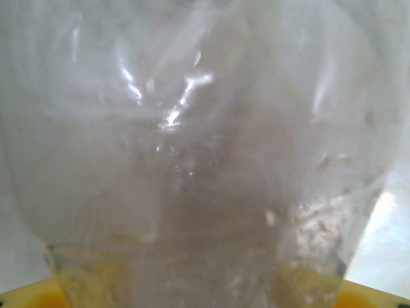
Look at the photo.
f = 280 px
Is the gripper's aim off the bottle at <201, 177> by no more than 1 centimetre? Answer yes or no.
no
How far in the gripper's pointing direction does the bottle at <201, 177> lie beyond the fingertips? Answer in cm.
approximately 1.4 centimetres
